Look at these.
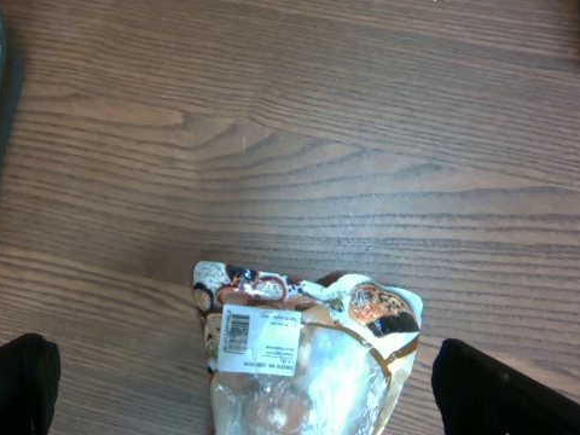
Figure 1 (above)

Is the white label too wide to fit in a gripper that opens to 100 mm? no
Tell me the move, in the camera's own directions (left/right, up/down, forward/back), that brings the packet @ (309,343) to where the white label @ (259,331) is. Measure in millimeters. left: 32 mm; up: 9 mm; back: 4 mm
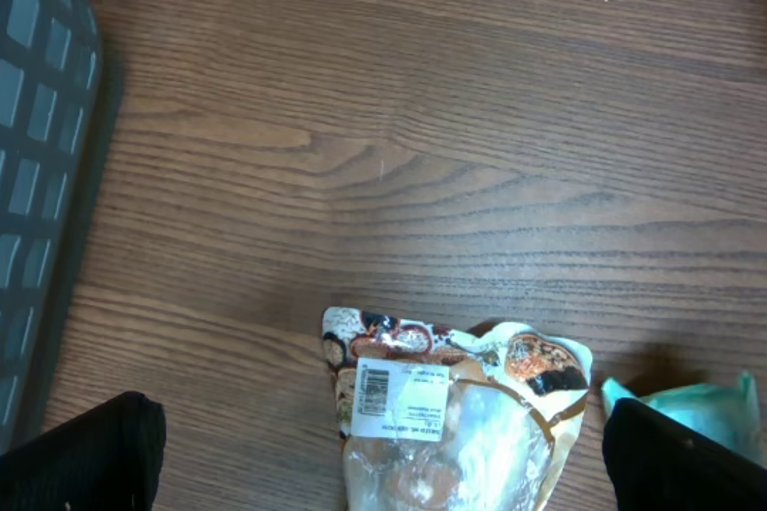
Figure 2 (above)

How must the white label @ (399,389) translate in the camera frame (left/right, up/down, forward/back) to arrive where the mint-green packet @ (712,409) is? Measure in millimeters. right: 161 mm; down: 9 mm; back: 5 mm
